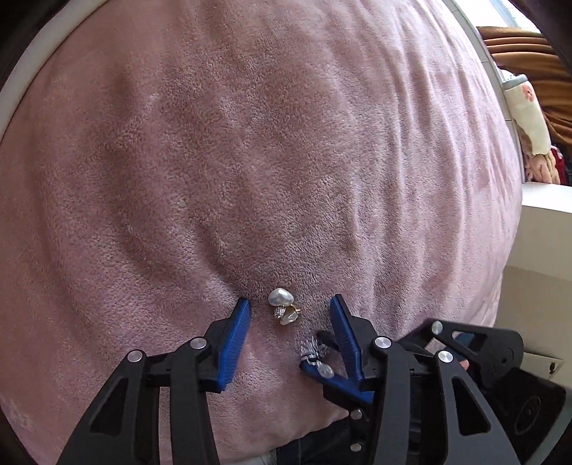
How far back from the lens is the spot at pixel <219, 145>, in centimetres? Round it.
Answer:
Somewhere near 9 cm.
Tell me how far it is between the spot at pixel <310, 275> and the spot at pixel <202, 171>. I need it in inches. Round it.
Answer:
Close to 3 in.
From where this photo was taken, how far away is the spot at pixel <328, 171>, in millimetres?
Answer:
108 mm or so.
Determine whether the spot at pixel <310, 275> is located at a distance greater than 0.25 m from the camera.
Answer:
no
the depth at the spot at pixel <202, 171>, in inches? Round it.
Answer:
It's 3 in away.
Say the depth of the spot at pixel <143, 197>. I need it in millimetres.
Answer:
76 mm from the camera.
